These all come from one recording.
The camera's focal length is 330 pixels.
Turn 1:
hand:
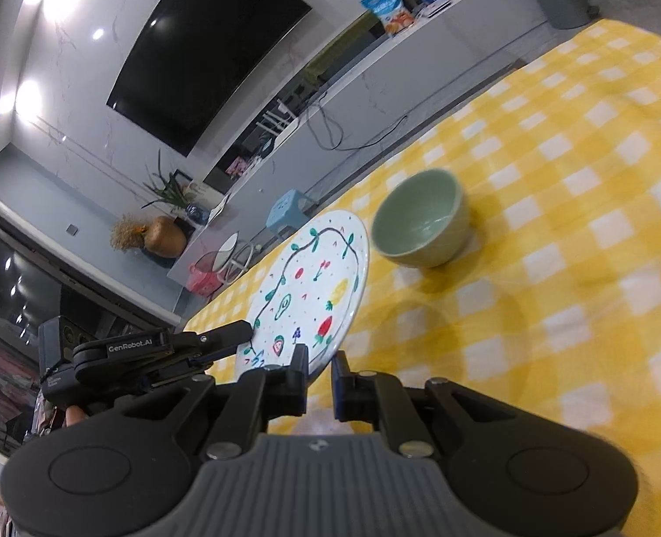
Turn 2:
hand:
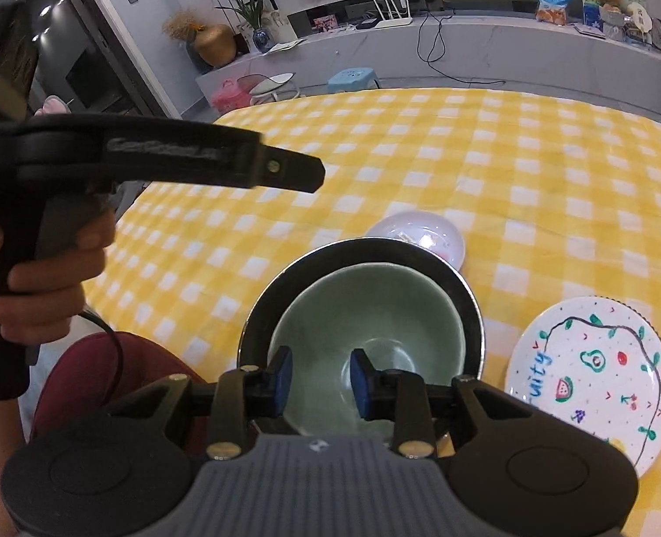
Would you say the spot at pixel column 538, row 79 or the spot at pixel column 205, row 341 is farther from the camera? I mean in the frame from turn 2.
The spot at pixel column 538, row 79.

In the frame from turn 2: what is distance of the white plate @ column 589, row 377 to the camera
I'd say 0.5 ft.

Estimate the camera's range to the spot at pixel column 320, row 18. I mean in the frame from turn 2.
Close to 5.4 ft.

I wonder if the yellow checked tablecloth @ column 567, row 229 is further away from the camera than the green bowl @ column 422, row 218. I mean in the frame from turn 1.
No.

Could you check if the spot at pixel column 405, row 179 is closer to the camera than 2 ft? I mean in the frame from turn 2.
Yes.

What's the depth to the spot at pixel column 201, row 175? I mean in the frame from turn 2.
0.3 ft, roughly.

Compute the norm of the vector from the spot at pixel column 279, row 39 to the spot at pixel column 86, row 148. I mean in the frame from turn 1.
Roughly 5.6 ft in a straight line.

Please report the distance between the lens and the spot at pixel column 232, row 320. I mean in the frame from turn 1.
The camera is 1.9 ft from the spot at pixel column 232, row 320.

